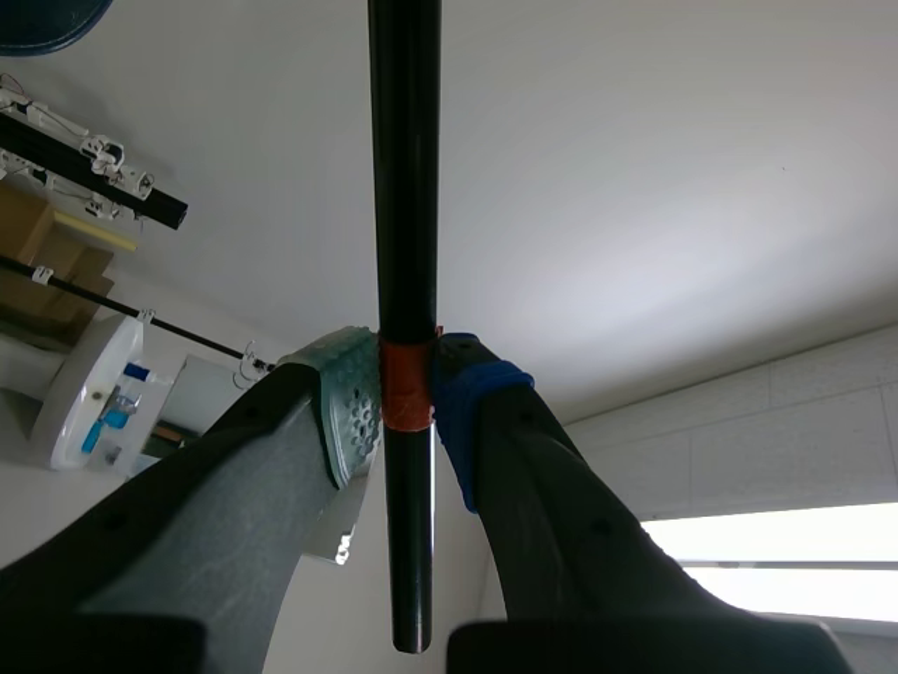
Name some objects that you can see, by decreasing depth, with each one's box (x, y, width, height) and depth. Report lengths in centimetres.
- cardboard box: [0, 229, 87, 88]; 201.0 cm
- cardboard box: [0, 181, 53, 83]; 179.5 cm
- white oval shelf: [31, 316, 112, 154]; 166.2 cm
- black curtain rod: [0, 256, 274, 115]; 138.6 cm

